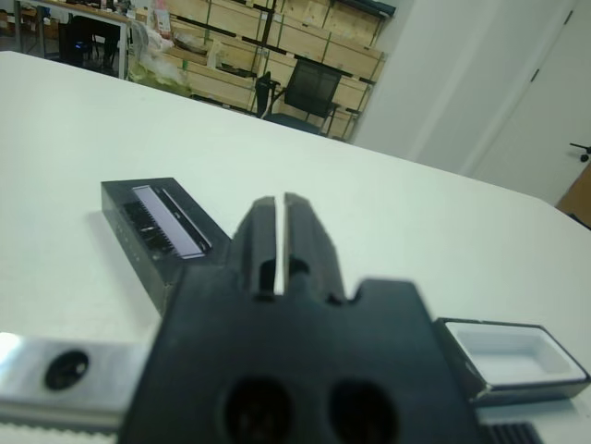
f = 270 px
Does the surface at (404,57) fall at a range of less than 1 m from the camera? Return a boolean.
False
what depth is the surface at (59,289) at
0.14 m.
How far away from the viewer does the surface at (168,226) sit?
0.17 m.
